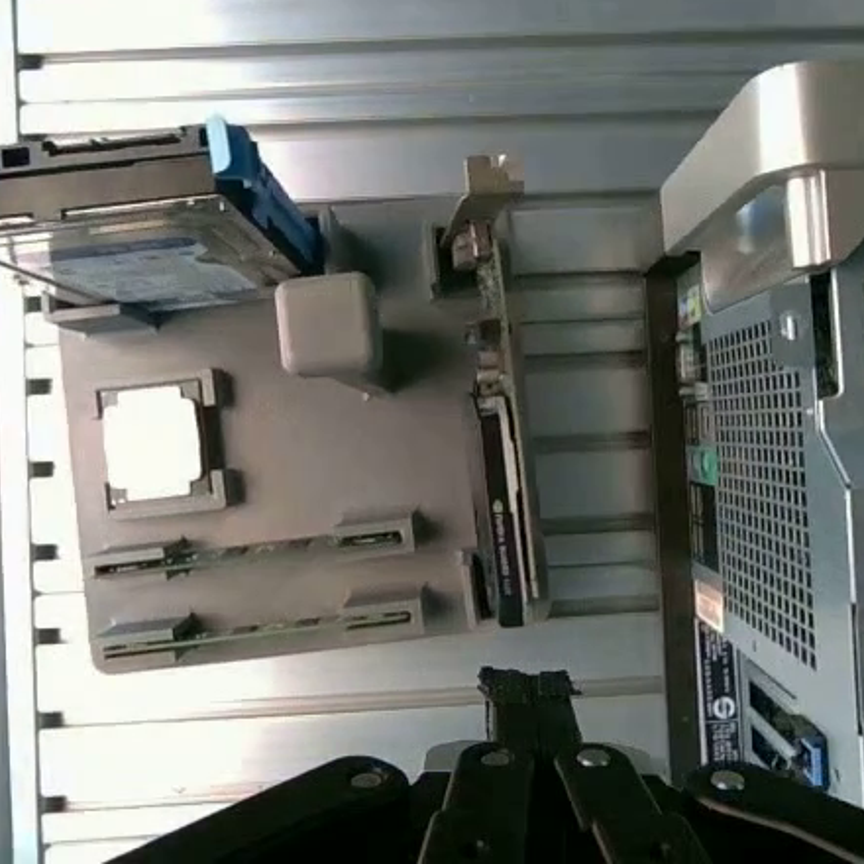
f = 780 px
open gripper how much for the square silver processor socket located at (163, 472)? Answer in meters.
Roughly 0.047 m.
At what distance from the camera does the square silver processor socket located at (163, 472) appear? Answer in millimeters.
Roughly 348 mm.
